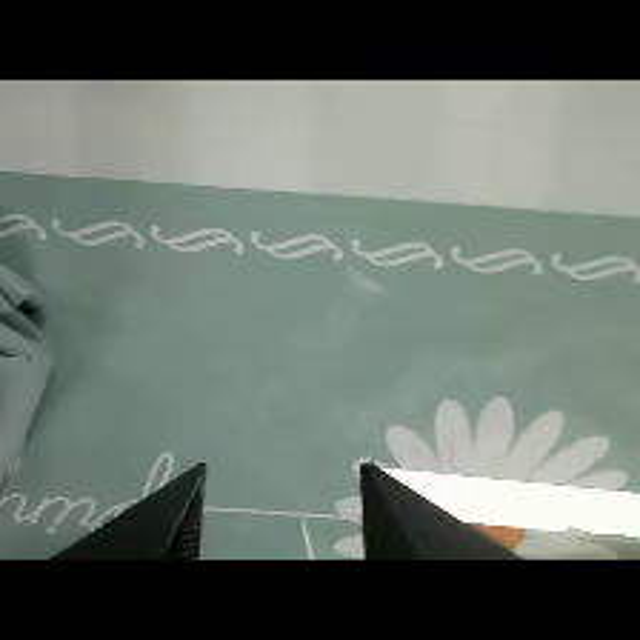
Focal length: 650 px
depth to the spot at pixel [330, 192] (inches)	8.7
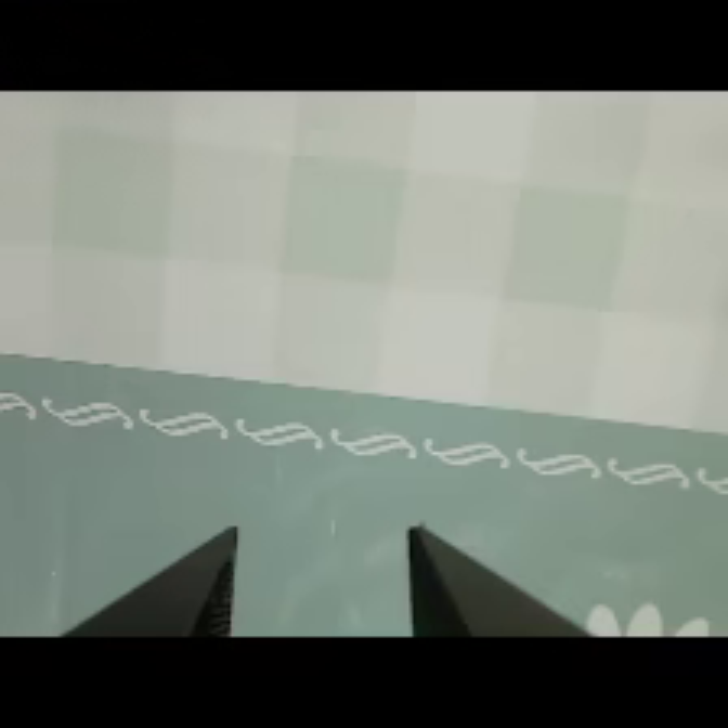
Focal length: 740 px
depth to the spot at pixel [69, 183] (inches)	9.9
